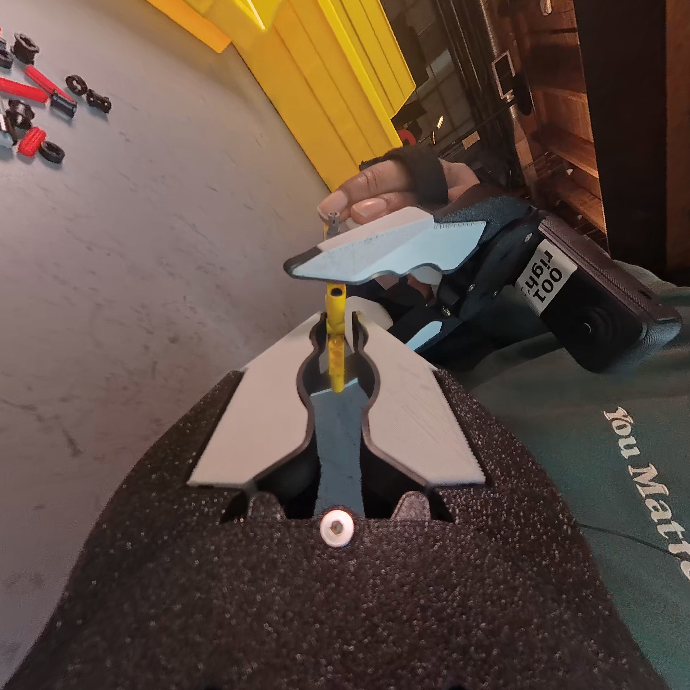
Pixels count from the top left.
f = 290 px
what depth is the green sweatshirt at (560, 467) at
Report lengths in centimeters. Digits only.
22.0
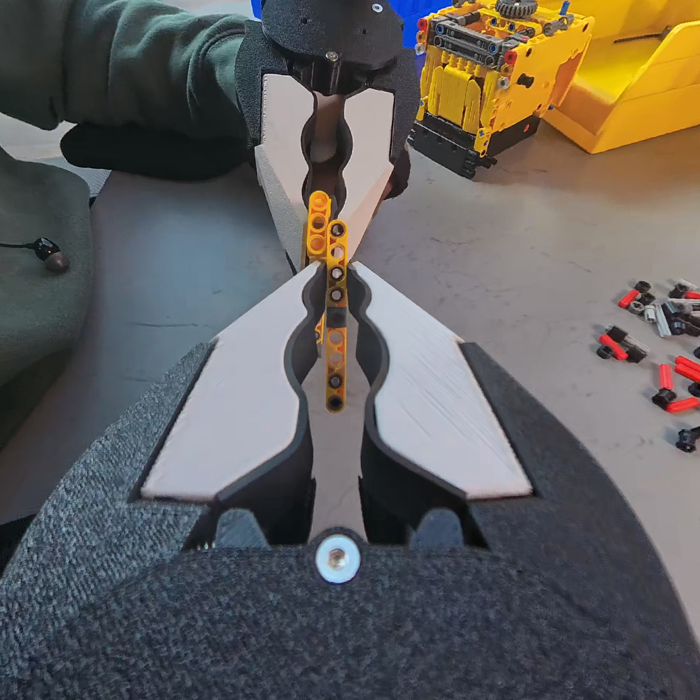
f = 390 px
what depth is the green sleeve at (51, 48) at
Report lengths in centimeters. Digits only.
28.3
